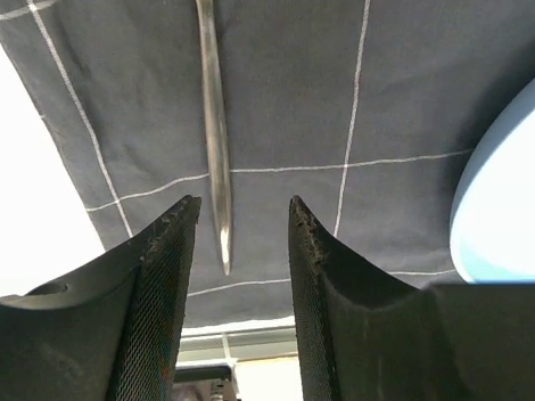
(1) How far to the side of the end effector does the fork @ x=208, y=80 lie? No need to be exact.
Solution: Left: 10 mm
(2) How far is the fork @ x=208, y=80 beyond where the jaws currently end, along the gripper axis? No need to be exact.
Solution: 32 mm
